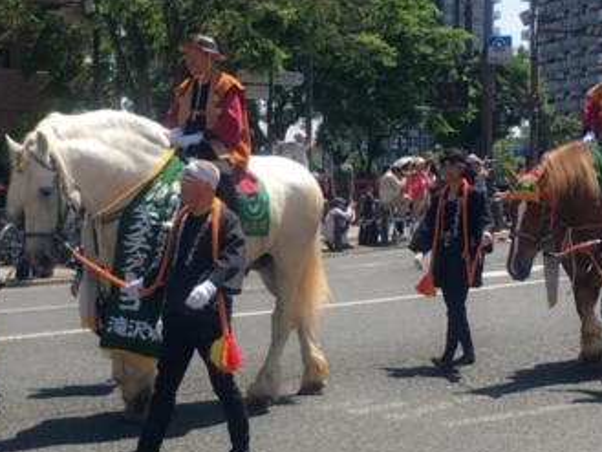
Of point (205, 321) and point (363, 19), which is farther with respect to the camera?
point (363, 19)

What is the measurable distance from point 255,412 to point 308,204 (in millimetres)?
1655

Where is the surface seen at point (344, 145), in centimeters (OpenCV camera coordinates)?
(193, -356, 6395)

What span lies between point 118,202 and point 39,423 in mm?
1623

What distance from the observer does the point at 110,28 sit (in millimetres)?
30476

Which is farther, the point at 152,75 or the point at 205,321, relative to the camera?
the point at 152,75

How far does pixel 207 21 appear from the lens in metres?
30.2

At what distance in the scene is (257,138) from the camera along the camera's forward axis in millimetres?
50463

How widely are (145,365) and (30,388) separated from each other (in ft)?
7.43

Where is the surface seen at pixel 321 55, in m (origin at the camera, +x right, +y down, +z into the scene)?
(0.58, -4.95, 42.10)

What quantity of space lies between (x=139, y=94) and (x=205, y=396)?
73.2 feet

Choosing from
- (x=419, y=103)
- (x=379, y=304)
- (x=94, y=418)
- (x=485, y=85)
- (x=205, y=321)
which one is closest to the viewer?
(x=205, y=321)

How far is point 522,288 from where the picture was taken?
19185mm

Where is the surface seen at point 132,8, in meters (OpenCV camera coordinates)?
(-3.41, -4.42, 29.18)

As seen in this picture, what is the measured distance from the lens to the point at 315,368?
11.0 m

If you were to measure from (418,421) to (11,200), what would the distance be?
10.3 feet

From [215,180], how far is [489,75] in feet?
76.4

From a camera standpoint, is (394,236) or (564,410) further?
(394,236)

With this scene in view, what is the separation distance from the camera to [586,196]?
12460 millimetres

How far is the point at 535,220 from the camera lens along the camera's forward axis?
12.3m

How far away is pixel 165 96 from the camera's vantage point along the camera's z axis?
4589 centimetres

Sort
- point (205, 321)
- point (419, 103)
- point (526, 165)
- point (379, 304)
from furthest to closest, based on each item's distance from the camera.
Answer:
point (419, 103) → point (526, 165) → point (379, 304) → point (205, 321)

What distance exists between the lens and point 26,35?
40313 millimetres
